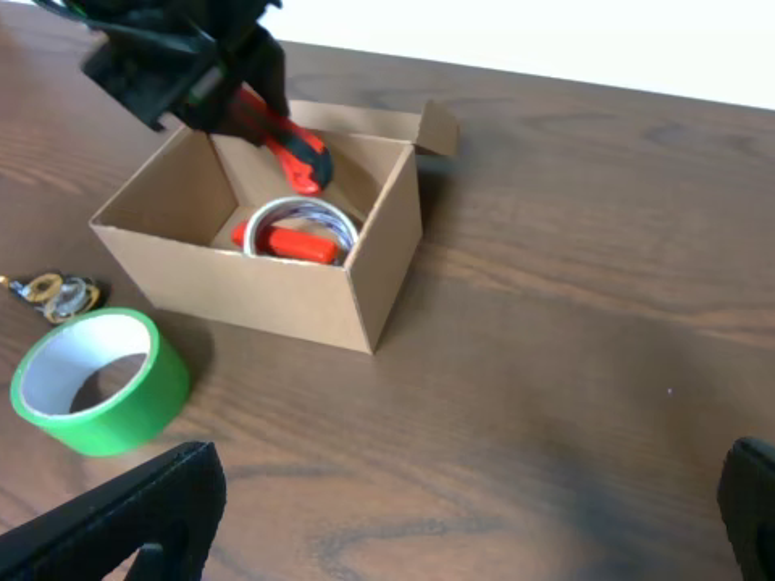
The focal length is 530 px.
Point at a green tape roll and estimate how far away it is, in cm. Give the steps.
Position in the image: (112, 333)
Opposite edges: (55, 328), (143, 442)
Span in the image = sqrt((143 - 55)^2 + (442 - 328)^2) = 144 px
True span ≈ 9.9 cm
Depth = focal length * true span / span in the image = 530 * 9.9 / 144 = 36.4 cm
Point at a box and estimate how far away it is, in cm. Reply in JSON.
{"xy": [209, 178], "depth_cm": 45.8}
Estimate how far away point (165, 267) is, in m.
0.369
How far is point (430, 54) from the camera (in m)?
0.687
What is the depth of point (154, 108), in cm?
27.2
